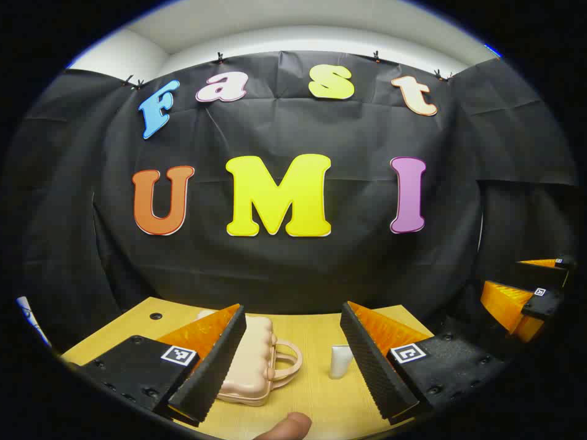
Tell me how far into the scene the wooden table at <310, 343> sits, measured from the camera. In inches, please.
~18.6 inches
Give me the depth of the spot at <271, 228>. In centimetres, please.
~58.3 centimetres
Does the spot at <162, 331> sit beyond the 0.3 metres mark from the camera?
Yes
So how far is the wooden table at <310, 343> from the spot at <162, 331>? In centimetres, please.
~47.7 centimetres
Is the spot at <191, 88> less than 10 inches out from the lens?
No
